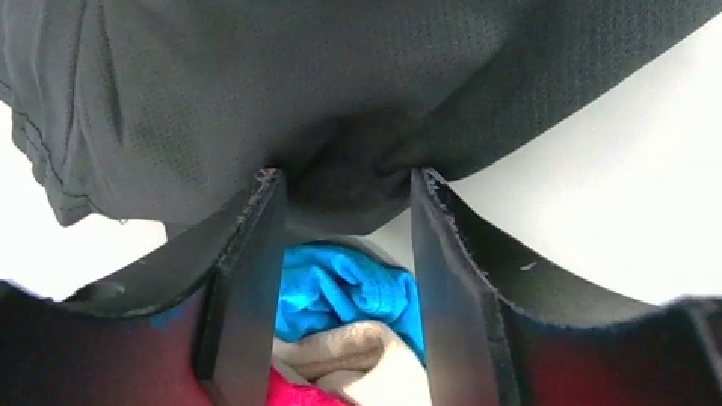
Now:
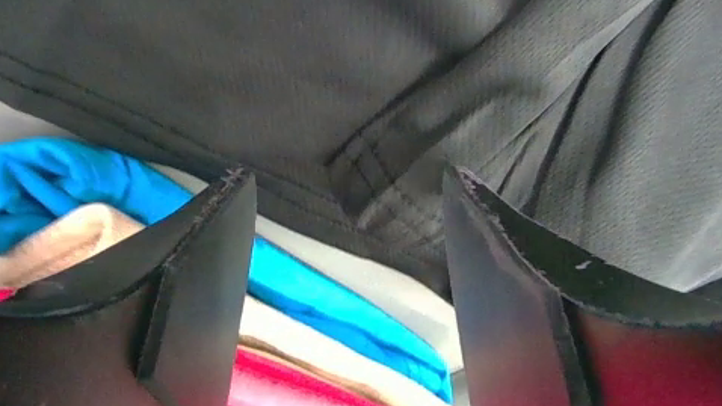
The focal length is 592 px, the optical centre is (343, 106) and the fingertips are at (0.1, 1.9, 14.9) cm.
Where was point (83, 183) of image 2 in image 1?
[371, 299]
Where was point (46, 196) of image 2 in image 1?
[337, 303]
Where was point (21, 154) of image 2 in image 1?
[326, 261]
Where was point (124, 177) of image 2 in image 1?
[404, 300]
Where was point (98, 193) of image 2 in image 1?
[381, 311]
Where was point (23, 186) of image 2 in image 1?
[321, 289]
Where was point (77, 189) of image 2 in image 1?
[365, 303]
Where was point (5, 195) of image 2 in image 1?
[310, 297]
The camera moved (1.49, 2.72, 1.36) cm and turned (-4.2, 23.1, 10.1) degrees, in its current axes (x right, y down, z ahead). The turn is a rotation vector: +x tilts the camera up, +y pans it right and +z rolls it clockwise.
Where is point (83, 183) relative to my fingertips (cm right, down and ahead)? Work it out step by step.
Same point in image 1: (371, 299)
Lens distortion: small
Corrected for the turn = (371, 299) rotated by (4.2, -23.1, -10.1) degrees = (158, 274)
Disparity in y = 274 − 183 = 91 px
Pixels from centre = 274 − 106 = 168 px
Depth = (focal length × move down − pixels from centre × move ahead) / disparity = (592 × 2.72 − 168 × 1.36) / 91 = (1610.24 − 228.48) / 91 = 1381.76 / 91 = 15.2 cm
Right of the camera = (x − centre x) × depth / focal length = (83 − 343) × 15.2 / 592 = -6.7 cm
Down from the camera = (y − centre y) × depth / focal length = (183 − 106) × 15.2 / 592 = 2.0 cm
From the fingertips = (right, down, depth) − fingertips = (-6.7, 2.0, 15.2) − (0.1, 1.9, 14.9) = (-6.8, 0.1, 0.3) cm
Is that point where the fingertips would close? no
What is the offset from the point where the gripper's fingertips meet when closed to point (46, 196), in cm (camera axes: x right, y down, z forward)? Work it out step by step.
Same point in image 1: (337, 303)
Lens distortion: small
Corrected for the turn = (337, 303) rotated by (4.2, -23.1, -10.1) degrees = (122, 289)
Disparity in y = 289 − 196 = 93 px
Pixels from centre = 289 − 106 = 183 px
Depth = (focal length × move down − pixels from centre × move ahead) / disparity = (592 × 2.72 − 183 × 1.36) / 93 = (1610.24 − 248.88) / 93 = 1361.36 / 93 = 14.6 cm
Right of the camera = (x − centre x) × depth / focal length = (46 − 343) × 14.6 / 592 = -7.3 cm
Down from the camera = (y − centre y) × depth / focal length = (196 − 106) × 14.6 / 592 = 2.2 cm
From the fingertips = (right, down, depth) − fingertips = (-7.3, 2.2, 14.6) − (0.1, 1.9, 14.9) = (-7.4, 0.3, -0.3) cm
Is that point where the fingertips would close? no
